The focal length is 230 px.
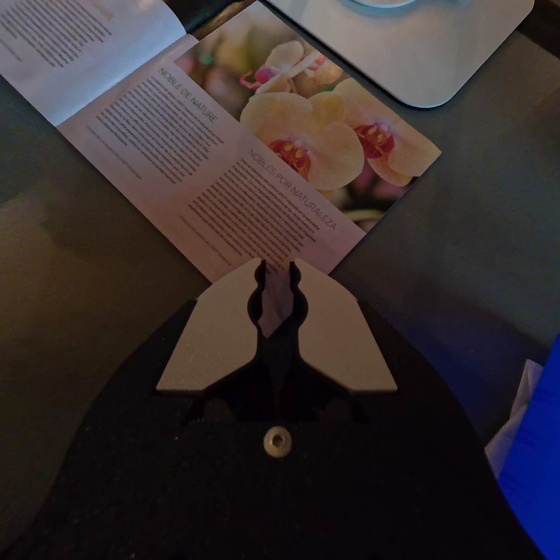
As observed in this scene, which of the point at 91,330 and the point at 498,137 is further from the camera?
the point at 498,137

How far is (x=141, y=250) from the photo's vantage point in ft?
0.470

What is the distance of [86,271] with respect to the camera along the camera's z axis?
13.9 cm

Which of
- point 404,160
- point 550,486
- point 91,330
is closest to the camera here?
point 550,486

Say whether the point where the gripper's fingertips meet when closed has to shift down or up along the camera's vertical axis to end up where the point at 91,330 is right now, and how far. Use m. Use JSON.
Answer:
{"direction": "down", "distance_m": 0.039}

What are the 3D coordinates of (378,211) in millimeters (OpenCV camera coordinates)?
(64, -45, 154)

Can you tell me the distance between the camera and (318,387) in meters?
0.068

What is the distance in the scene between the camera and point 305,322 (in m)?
0.084

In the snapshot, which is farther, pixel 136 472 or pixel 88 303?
pixel 88 303

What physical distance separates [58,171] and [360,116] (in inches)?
8.04

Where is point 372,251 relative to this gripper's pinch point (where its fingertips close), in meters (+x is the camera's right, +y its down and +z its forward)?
(0.060, -0.008, 0.006)

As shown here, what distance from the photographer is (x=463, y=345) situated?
0.141m

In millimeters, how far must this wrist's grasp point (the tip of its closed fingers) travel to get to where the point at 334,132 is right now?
102

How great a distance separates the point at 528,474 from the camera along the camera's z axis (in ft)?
0.347

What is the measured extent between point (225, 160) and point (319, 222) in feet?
0.248

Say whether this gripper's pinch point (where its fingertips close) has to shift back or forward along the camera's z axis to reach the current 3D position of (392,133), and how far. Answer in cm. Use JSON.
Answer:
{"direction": "forward", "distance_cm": 2.2}

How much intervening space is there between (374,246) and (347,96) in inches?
4.44

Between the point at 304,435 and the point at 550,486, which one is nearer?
the point at 304,435

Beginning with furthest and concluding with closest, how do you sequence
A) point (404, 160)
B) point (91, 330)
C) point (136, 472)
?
point (404, 160) → point (91, 330) → point (136, 472)

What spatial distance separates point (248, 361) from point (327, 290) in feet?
0.153

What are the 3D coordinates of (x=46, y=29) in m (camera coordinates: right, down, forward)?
(-0.160, -0.172, 0.161)

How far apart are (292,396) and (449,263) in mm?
128

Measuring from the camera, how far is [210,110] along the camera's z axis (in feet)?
0.532

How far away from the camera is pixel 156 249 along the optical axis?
14.4 cm

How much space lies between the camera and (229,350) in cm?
7.3

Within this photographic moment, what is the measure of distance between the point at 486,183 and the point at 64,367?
287 mm

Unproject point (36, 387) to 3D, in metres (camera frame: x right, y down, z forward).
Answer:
(-0.132, 0.058, 0.127)
